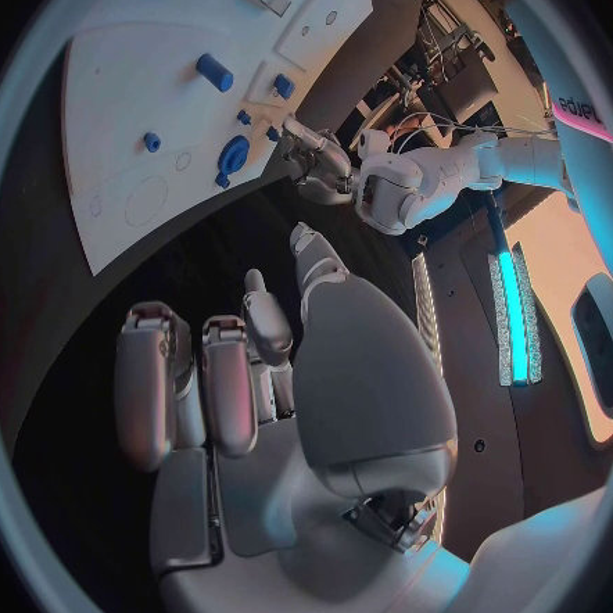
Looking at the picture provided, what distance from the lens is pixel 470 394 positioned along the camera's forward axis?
98.3cm

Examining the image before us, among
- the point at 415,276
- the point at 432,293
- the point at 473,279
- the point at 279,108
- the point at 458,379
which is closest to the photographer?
the point at 279,108

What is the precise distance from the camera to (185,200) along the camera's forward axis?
0.781ft

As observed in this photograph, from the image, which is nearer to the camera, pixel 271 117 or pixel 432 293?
pixel 271 117

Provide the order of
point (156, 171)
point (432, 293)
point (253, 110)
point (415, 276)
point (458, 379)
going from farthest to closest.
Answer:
point (415, 276) → point (432, 293) → point (458, 379) → point (253, 110) → point (156, 171)

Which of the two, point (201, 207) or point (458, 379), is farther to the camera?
point (458, 379)

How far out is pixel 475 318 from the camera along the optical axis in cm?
128.2

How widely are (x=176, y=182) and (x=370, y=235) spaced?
1.898 m

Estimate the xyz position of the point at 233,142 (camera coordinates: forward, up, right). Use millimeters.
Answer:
(232, 201, -112)

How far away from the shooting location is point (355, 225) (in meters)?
1.634

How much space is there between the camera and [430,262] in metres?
2.298

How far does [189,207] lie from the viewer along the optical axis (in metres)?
0.259

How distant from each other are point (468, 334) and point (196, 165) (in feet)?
6.292

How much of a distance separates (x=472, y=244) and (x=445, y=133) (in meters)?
1.412

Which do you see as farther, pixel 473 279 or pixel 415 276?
pixel 415 276

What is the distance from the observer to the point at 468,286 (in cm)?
153.0

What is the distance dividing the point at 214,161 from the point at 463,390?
1683 millimetres

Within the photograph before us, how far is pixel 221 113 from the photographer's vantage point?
173 mm

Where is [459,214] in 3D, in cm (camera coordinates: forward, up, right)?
(221.7, 116.9, 240.4)

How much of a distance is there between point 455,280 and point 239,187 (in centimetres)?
228.4

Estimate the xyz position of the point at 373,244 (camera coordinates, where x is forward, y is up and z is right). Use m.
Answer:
(1.783, 0.502, 0.680)

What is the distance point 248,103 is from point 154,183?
0.154 m

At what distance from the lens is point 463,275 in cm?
165.7
